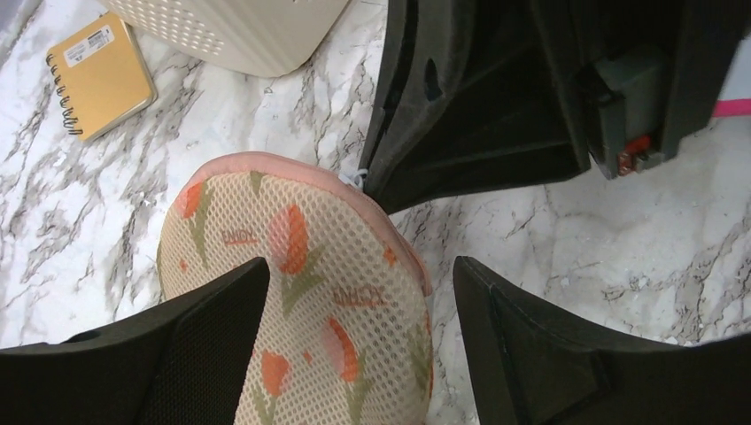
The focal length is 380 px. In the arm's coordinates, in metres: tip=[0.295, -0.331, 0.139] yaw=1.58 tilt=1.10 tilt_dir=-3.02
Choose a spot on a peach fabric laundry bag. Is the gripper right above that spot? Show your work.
Peach fabric laundry bag: at (340, 367)
Spot straight below the gripper: (360, 265)
Offset right in the image ≈ -0.009 m
Offset up in the image ≈ -0.039 m
Image right, in the arm's axes = (cos(yaw), sin(yaw)) = (cos(1.58), sin(1.58)) = (-0.009, 1.000)
Image up, in the arm's axes = (-sin(yaw), cos(yaw)) = (-1.000, -0.009)
Move = offset right · image right + offset up · image up = -0.009 · (-0.009, 1.000) + (-0.039) · (-1.000, -0.009) = (0.039, -0.009) m
Goal = tip + move = (0.295, -0.331) + (0.039, -0.009) = (0.334, -0.340) m
Length of the move = √(0.039² + (-0.009)²) = 0.040 m
Lined up (within 0.02 m)? 0.040 ≥ 0.02, so no
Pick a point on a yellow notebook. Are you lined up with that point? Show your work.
Yellow notebook: at (97, 66)
Spot straight below the gripper: (360, 265)
Offset right in the image ≈ -0.274 m
Offset up in the image ≈ 0.194 m
Image right, in the arm's axes = (cos(yaw), sin(yaw)) = (cos(1.58), sin(1.58)) = (-0.009, 1.000)
Image up, in the arm's axes = (-sin(yaw), cos(yaw)) = (-1.000, -0.009)
Move = offset right · image right + offset up · image up = -0.274 · (-0.009, 1.000) + 0.194 · (-1.000, -0.009) = (-0.192, -0.276) m
Goal = tip + move = (0.295, -0.331) + (-0.192, -0.276) = (0.103, -0.607) m
Length of the move = √((-0.192)² + (-0.276)²) = 0.336 m
Lined up (within 0.02 m)? 0.336 ≥ 0.02, so no
